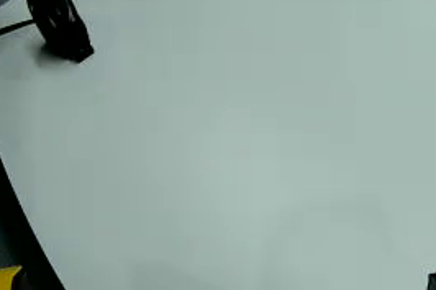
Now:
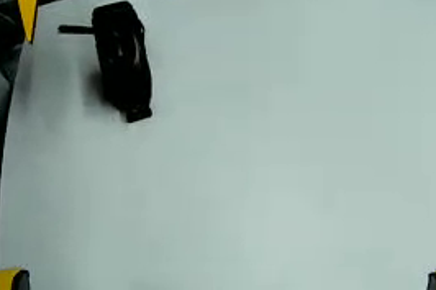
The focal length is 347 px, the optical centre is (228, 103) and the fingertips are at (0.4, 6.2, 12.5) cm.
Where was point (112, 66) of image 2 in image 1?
[53, 26]
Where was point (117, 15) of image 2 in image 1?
out of view
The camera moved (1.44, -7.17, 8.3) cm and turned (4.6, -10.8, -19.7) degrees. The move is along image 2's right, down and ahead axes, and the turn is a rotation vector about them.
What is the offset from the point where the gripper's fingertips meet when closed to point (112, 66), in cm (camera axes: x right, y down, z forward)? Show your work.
Same point in image 1: (53, 26)
Lens distortion: too large to triangulate
Depth by eye: about 31.6 cm
Right of the camera: about -11.0 cm
Down from the camera: about -3.5 cm
Offset = (right, down, depth) - fingertips = (-11.0, -3.5, 31.6) - (0.4, 6.2, 12.5) = (-11.4, -9.7, 19.1) cm
If I closed now, would that point be between the fingertips? no
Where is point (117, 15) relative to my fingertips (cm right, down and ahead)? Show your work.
Same point in image 1: out of view, so can't triangulate
Depth by eye: about 31.8 cm
Right of the camera: about -10.8 cm
Down from the camera: about -8.5 cm
Offset = (right, down, depth) - fingertips = (-10.8, -8.5, 31.8) - (0.4, 6.2, 12.5) = (-11.2, -14.7, 19.3) cm
If I closed now, would that point be between the fingertips? no
